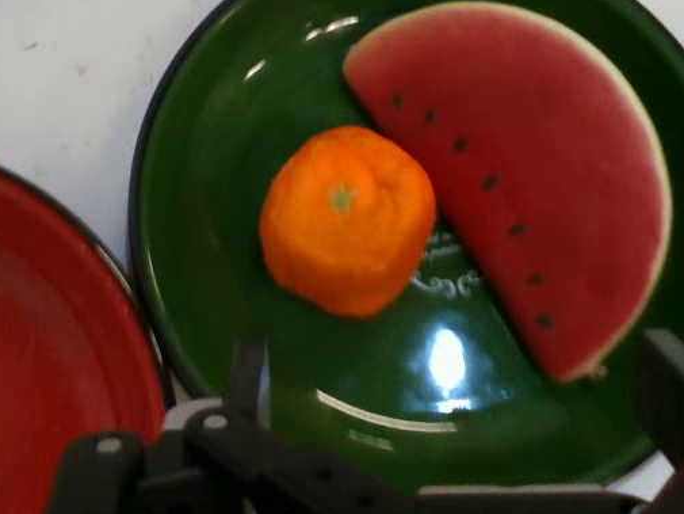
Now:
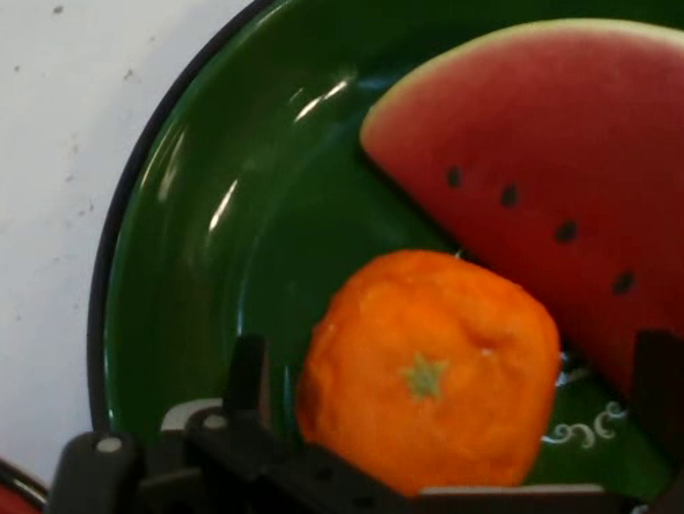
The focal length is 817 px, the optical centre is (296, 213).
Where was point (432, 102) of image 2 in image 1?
[392, 46]
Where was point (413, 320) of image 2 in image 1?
[343, 163]
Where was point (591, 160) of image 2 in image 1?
[483, 97]
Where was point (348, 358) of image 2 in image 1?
[298, 180]
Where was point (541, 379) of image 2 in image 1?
[413, 212]
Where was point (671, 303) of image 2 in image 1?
[515, 197]
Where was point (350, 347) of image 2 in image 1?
[300, 173]
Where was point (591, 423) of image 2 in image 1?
[455, 281]
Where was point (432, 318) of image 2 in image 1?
[355, 164]
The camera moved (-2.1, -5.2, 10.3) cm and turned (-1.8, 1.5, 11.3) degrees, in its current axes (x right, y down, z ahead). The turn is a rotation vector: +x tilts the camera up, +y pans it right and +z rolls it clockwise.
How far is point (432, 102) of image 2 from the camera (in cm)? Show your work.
Match in image 1: (392, 46)
Lens distortion: small
Corrected for the turn = (392, 46) rotated by (1.8, -1.5, -11.3) degrees = (334, 6)
Parallax in x = 334 - 432 = -98 px
Pixels from centre = 334 - 296 = 38 px
Depth = (focal length * move right - pixels from centre * move ahead) / parallax = (817 * (-2.1) - 38 * 10.3) / (-98) = (-1715.7 - 391.4) / (-98) = -2107.1 / (-98) = 21.5 cm
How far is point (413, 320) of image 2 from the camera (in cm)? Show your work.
Match in image 1: (343, 163)
Lens distortion: small
Corrected for the turn = (343, 163) rotated by (1.8, -1.5, -11.3) degrees = (309, 131)
Parallax in y = 131 - 320 = -189 px
Pixels from centre = 131 - 213 = -82 px
Depth = (focal length * move down - pixels from centre * move ahead) / parallax = (817 * (-5.2) - (-82) * 10.3) / (-189) = (-4248.4 - (-844.6)) / (-189) = -3403.8 / (-189) = 18.0 cm
